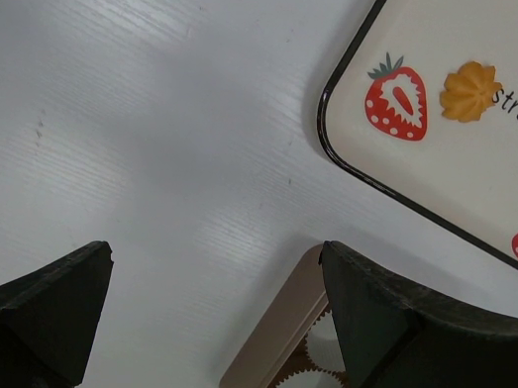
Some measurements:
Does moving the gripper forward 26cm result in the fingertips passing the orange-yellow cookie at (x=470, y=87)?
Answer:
yes
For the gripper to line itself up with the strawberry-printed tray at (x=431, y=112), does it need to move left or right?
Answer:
right
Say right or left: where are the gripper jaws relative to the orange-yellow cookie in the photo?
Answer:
left
